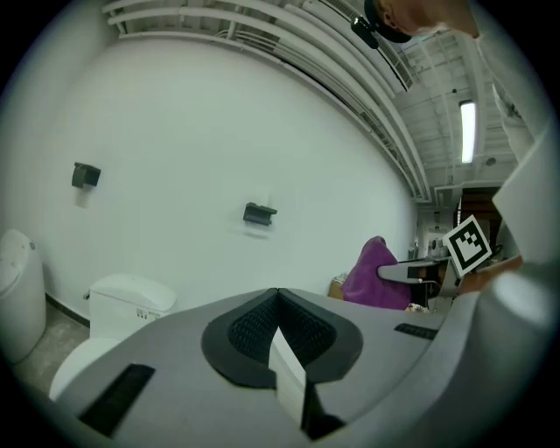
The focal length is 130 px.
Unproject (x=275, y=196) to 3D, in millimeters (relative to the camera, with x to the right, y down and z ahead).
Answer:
(-17, -190, 870)

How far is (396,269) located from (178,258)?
2.925ft

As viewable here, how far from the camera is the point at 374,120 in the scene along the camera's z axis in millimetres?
1224

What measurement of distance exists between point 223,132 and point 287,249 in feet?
2.935

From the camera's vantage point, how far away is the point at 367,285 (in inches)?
8.31

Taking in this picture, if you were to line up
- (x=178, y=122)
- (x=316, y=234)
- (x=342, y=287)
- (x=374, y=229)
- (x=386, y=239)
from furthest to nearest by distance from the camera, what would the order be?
(x=386, y=239)
(x=374, y=229)
(x=316, y=234)
(x=178, y=122)
(x=342, y=287)

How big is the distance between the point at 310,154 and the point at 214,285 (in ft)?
3.868

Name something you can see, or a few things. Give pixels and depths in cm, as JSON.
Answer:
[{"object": "purple cloth", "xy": [374, 277], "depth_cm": 20.9}]

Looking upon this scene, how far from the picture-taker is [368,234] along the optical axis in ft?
4.633

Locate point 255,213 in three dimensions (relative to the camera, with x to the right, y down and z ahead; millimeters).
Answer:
(-125, -62, 747)

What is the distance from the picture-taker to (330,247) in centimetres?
111.4

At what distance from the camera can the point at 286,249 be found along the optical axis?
0.921 meters

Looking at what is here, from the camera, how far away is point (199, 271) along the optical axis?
2.227 feet

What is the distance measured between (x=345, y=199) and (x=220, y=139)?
3.795 feet

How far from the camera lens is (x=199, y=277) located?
681 mm

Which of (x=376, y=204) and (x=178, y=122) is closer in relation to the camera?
(x=178, y=122)

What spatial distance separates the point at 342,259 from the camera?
1.199 metres

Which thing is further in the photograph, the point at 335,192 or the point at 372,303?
the point at 335,192
